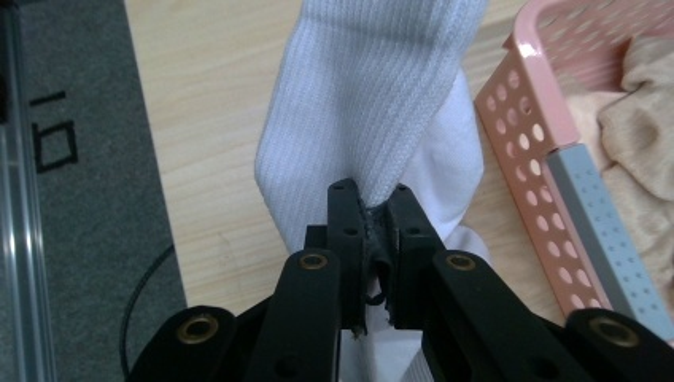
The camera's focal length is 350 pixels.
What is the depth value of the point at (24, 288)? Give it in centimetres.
approximately 83 cm
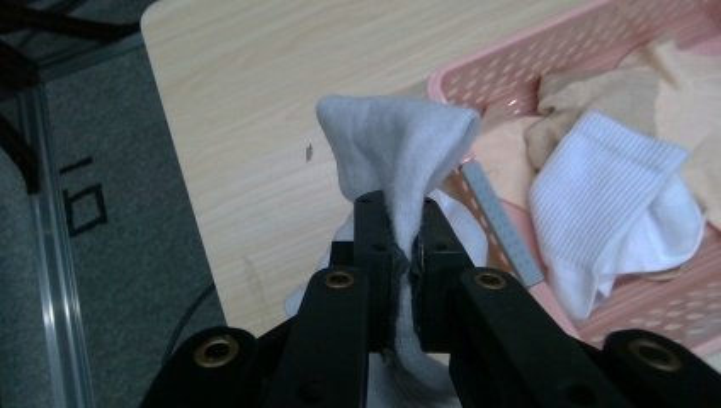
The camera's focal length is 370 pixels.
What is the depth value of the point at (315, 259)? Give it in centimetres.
approximately 30 cm
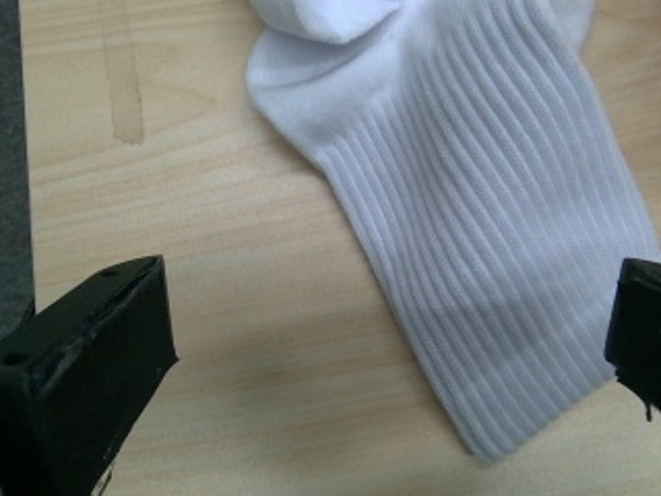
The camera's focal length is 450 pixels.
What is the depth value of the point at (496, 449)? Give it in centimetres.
approximately 12 cm
